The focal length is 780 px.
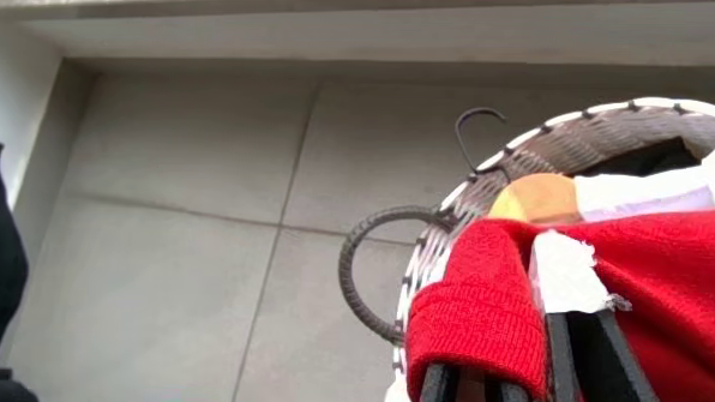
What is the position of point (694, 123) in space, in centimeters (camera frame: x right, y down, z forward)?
(27.4, -6.4, 61.4)

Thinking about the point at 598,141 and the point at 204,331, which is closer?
the point at 598,141

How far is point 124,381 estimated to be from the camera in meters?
1.381

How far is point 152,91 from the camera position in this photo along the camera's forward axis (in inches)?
61.61

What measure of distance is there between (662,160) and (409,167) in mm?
543

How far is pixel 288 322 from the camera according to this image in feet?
3.985

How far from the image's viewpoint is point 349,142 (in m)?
1.251

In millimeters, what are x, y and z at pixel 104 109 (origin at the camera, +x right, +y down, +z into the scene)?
(-489, -174, 1635)

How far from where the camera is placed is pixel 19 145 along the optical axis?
5.105 feet

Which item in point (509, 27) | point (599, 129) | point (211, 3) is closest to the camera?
point (599, 129)

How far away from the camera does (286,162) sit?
131.8cm

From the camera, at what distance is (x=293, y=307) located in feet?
3.997

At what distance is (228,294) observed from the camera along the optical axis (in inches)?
51.24

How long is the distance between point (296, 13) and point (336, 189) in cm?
28.1

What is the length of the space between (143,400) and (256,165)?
44.1cm

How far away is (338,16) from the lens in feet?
3.433

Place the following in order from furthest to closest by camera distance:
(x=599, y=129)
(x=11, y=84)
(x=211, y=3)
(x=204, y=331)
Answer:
(x=11, y=84), (x=204, y=331), (x=211, y=3), (x=599, y=129)

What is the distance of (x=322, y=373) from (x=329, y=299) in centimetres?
11.2

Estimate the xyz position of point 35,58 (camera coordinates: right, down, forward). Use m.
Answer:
(-0.592, -0.260, 1.571)

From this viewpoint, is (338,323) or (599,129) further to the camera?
(338,323)

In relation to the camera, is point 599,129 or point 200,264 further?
point 200,264

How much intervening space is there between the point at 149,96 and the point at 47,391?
1.912ft

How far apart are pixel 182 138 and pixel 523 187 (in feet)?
3.055
